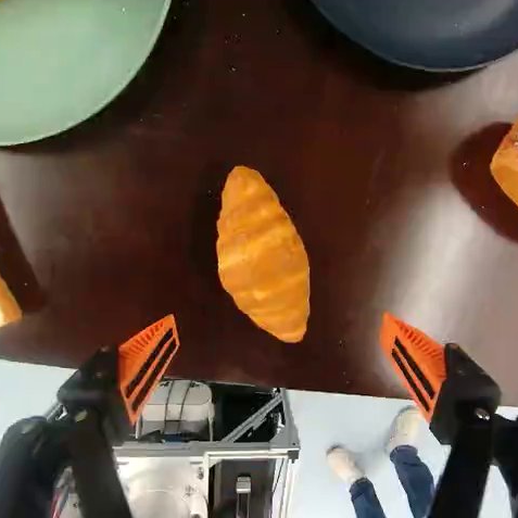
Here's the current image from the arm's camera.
To tow the dark plate located at (431,34) toward the nearer side edge of the picture, do you pull it left?
Answer:
No
Was the camera aimed too far right to have the green plate located at (23,67) centred?
Answer:
Yes
Is the pixel column number of the dark plate located at (431,34) higher than that of the image's centre column?
Answer:
Yes
